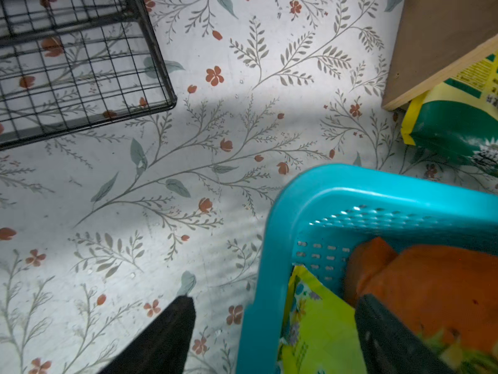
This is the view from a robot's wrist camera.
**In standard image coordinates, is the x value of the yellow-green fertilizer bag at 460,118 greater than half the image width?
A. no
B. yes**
B.

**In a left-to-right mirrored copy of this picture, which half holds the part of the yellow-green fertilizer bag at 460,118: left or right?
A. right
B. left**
B.

